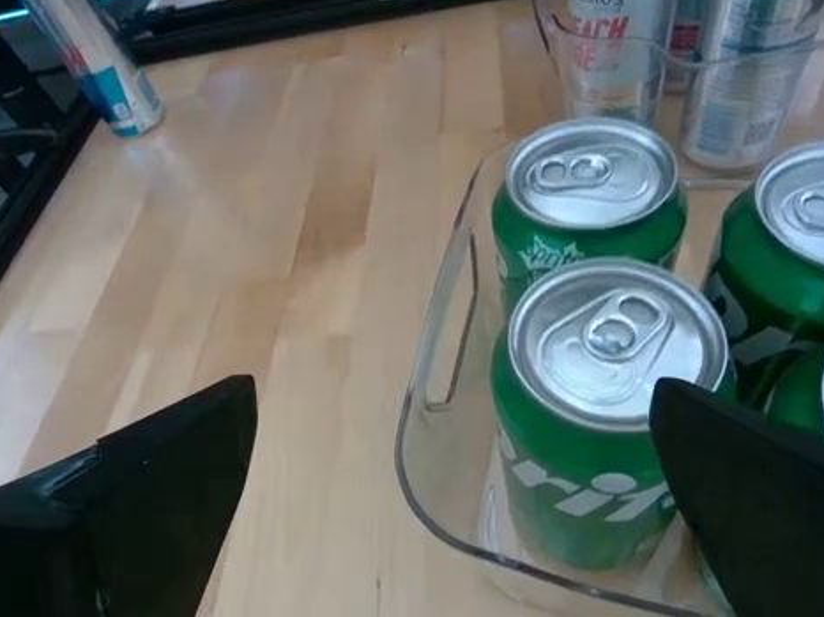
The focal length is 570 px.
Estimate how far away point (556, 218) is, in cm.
18.0
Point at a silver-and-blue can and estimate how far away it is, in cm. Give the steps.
Position in the image: (66, 13)
Edges: (68, 64), (116, 31)
Apparent size = √((116 - 68)² + (64 - 31)²) = 58 px
Actual size ≈ 4.8 cm
Depth = focal length · actual size / apparent size = 570 · 4.8 / 58 = 47.2 cm
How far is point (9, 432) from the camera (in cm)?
33.6
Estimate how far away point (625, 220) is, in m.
0.172
